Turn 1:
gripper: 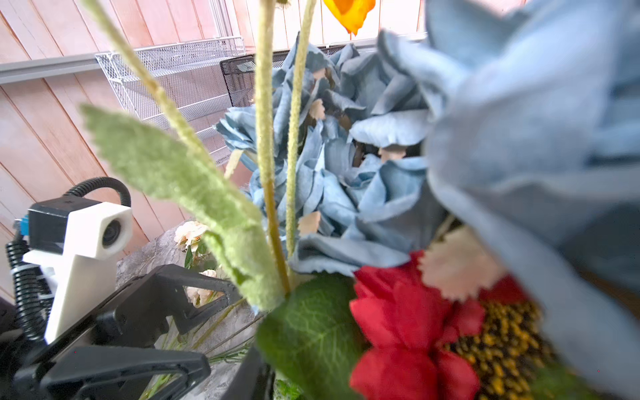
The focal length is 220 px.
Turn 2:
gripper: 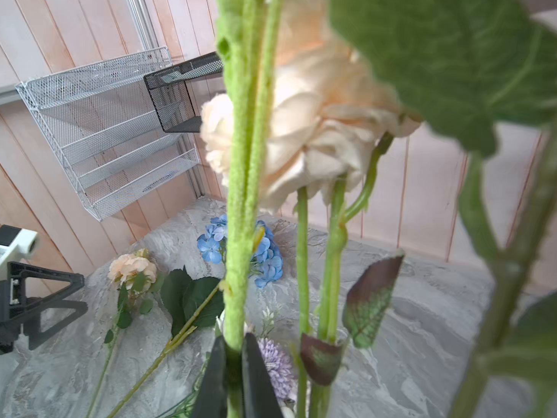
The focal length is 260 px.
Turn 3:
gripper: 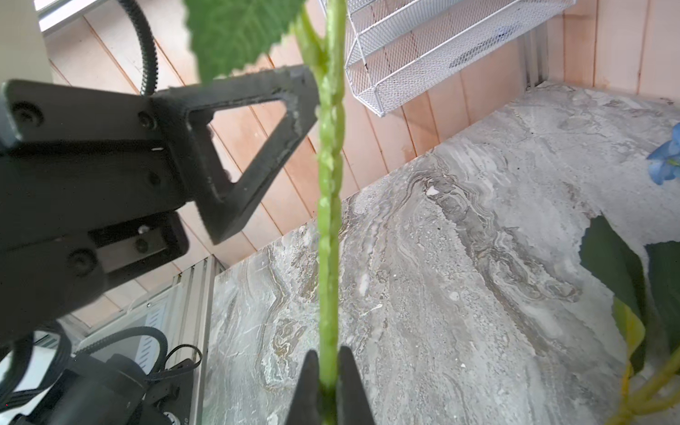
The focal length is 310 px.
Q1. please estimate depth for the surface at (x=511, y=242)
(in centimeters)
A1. 37.3 cm.

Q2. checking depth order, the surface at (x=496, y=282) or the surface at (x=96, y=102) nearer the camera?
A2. The surface at (x=96, y=102).

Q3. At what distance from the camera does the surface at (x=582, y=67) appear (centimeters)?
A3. 54.0 cm.

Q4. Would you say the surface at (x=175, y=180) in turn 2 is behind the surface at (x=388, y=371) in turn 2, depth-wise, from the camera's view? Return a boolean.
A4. True

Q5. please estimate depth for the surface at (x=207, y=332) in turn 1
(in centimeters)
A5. 41.7 cm.

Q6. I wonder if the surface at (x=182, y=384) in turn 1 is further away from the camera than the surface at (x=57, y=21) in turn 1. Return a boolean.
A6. False

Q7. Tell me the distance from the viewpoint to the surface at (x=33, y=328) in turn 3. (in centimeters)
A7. 7.6 cm.

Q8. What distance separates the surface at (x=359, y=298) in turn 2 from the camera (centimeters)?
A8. 10.4 cm.

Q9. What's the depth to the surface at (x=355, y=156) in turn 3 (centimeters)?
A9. 61.4 cm.

